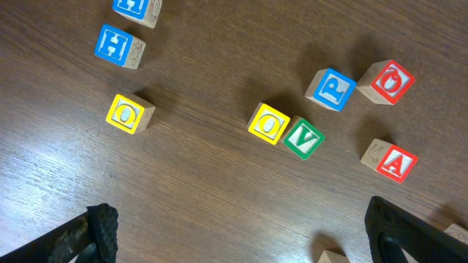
With the block near 385,82 as the reference, is the small cube near 119,47 to its left or right in the image?
Answer: left
Which vertical direction in the image takes the gripper away from the block near 385,82, down or up?
Answer: down
